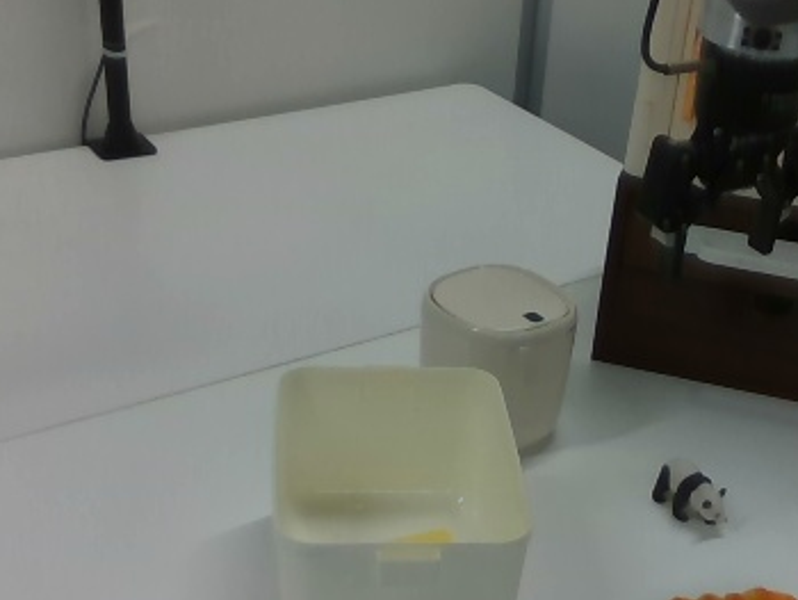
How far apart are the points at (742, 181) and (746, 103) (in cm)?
7.4
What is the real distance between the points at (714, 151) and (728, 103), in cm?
3.7
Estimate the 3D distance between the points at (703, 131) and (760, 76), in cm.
5.8
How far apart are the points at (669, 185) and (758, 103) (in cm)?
8.0
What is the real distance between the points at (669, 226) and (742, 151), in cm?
7.3
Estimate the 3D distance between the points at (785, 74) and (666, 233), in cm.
13.8
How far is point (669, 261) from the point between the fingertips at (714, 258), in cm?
5.4
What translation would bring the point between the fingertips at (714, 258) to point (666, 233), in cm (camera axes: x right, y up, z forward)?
-4.2, 1.2, -4.9
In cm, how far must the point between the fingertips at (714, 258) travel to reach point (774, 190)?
6.7
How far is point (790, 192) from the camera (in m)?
1.030
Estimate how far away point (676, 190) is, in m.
0.963
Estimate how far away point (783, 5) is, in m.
0.770
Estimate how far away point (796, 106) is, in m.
0.950
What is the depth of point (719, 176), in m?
0.975
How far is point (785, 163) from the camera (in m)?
1.042
